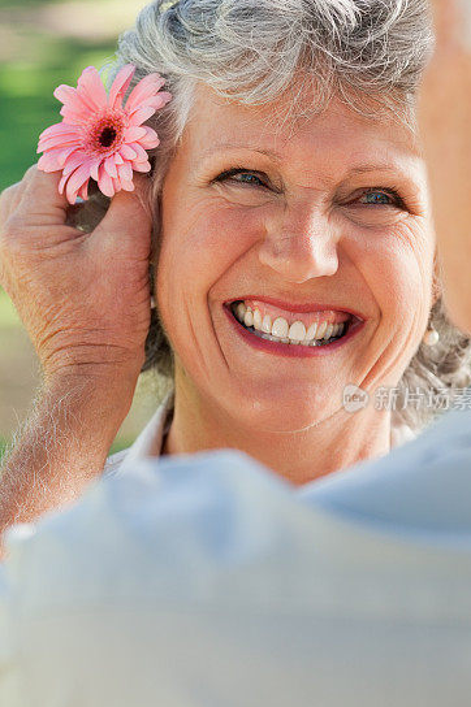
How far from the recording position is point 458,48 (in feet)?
4.72

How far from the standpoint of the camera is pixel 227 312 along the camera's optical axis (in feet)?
9.15

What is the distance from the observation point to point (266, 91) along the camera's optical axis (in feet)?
8.76

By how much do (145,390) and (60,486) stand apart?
42.5 inches

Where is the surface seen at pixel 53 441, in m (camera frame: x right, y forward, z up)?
(-0.31, 2.40, -0.15)

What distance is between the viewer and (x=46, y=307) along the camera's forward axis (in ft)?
8.91

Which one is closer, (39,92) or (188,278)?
(188,278)

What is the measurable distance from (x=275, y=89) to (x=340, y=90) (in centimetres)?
13

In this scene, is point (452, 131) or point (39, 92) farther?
point (39, 92)

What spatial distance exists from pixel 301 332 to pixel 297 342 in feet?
0.08

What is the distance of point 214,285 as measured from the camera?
2.76 m

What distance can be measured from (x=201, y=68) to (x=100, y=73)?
0.34 m

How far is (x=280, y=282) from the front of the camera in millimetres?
2710

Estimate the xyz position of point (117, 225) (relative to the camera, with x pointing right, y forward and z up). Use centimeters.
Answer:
(-23, 277, 25)

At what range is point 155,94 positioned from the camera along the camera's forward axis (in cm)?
279

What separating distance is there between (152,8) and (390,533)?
187 centimetres

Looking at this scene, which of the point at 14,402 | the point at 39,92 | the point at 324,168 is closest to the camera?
the point at 324,168

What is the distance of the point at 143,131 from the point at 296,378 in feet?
1.88

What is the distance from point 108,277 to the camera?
276 cm

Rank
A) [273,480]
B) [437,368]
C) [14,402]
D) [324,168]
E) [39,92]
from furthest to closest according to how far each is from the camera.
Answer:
[39,92] > [14,402] > [437,368] > [324,168] > [273,480]

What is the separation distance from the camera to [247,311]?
9.14 ft

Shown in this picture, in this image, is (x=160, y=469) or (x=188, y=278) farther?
(x=188, y=278)

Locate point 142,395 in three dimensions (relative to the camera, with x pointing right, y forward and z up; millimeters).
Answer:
(-236, 3537, -107)
